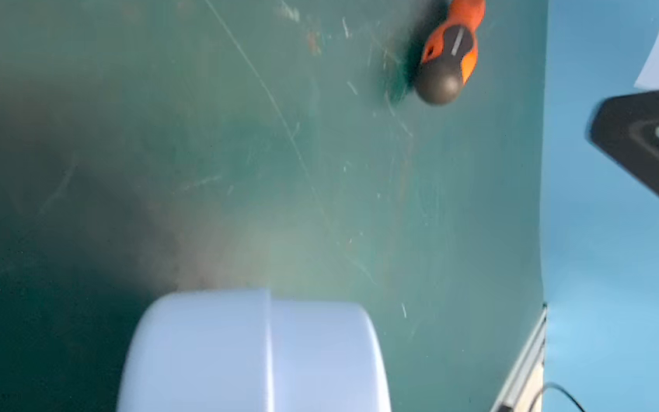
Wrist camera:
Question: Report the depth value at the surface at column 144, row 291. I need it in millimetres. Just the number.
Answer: 127

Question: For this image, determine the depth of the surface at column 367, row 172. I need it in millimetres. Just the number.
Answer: 228

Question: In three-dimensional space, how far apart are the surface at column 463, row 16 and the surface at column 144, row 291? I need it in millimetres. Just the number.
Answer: 217

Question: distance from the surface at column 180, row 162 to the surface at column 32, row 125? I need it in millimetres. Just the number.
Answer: 41

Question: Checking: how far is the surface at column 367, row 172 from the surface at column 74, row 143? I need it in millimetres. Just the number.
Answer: 140

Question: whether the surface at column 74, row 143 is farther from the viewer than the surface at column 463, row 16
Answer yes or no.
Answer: No.

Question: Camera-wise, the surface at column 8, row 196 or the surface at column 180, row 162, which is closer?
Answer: surface at column 8, row 196

